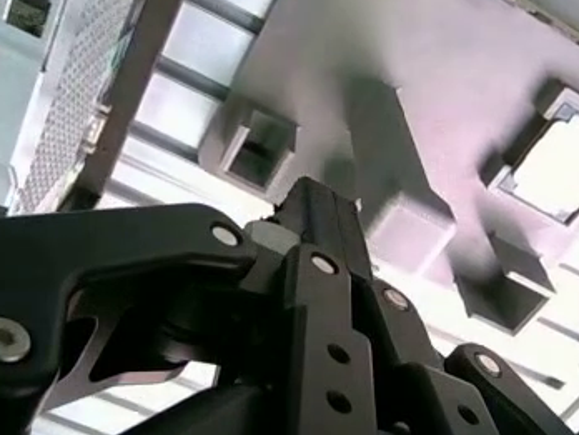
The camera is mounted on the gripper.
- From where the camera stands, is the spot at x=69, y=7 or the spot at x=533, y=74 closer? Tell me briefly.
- That's the spot at x=69, y=7.
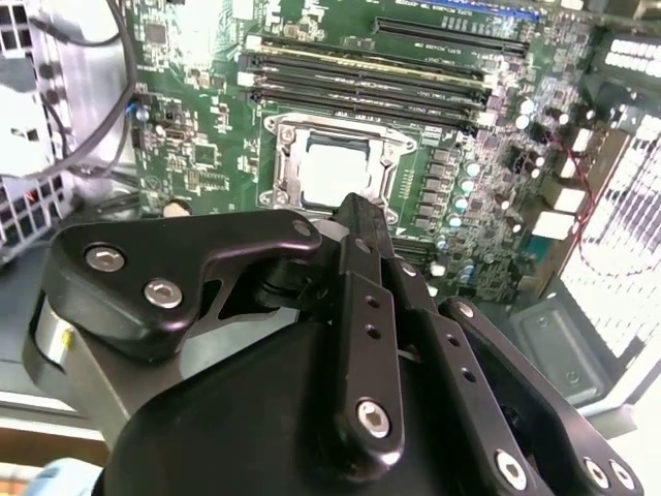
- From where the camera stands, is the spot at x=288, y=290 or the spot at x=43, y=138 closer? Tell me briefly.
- That's the spot at x=288, y=290.
